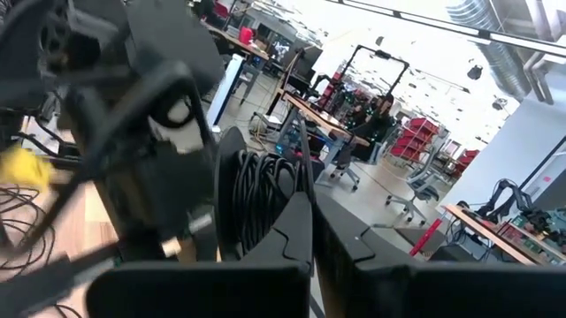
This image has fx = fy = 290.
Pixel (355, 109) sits 352 cm from the camera.
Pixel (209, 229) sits 21 cm from the camera.
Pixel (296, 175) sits 12 cm from the camera.
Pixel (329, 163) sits 336 cm from the camera.
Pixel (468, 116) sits 460 cm from the camera.
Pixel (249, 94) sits 487 cm from the camera.
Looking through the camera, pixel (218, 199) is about 12 cm away.
